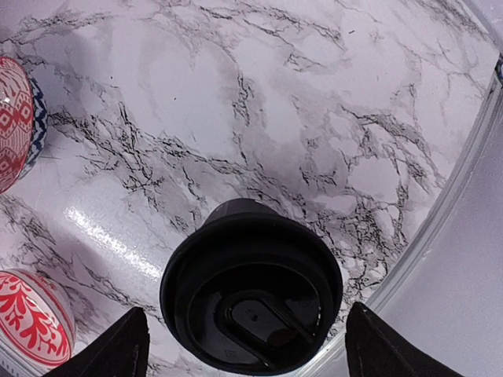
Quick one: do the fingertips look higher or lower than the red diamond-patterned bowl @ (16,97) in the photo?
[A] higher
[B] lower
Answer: [B]
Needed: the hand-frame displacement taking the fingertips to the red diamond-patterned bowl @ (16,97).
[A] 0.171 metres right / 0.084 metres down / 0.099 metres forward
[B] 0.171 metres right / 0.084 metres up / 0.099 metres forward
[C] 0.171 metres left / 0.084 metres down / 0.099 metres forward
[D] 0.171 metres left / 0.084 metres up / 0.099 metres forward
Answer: [D]
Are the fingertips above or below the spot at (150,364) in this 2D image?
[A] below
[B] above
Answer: [B]
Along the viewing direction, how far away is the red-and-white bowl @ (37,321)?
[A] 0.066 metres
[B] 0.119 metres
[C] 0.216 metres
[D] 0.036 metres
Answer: [C]
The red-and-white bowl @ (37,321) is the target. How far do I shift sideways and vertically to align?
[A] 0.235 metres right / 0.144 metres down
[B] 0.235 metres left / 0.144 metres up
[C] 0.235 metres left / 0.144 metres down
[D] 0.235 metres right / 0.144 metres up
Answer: [C]
